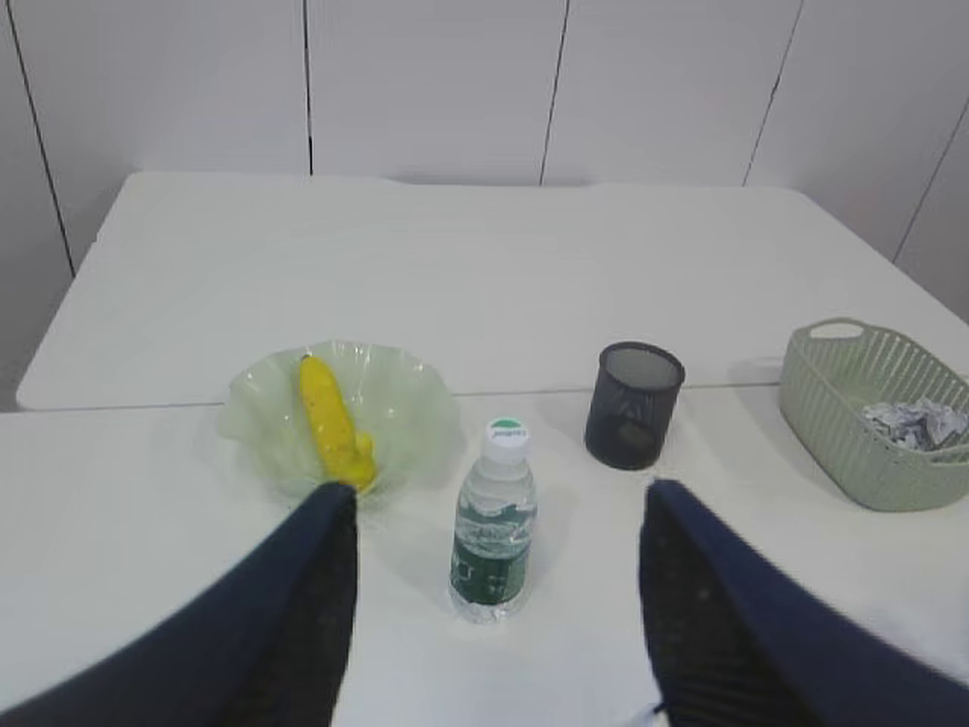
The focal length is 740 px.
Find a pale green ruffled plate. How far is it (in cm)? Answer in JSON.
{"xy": [398, 400], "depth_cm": 77.4}
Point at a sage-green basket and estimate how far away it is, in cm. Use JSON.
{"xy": [845, 364], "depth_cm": 86.9}
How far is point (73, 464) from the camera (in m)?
0.684
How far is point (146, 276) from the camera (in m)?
0.962
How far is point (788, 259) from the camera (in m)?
1.194
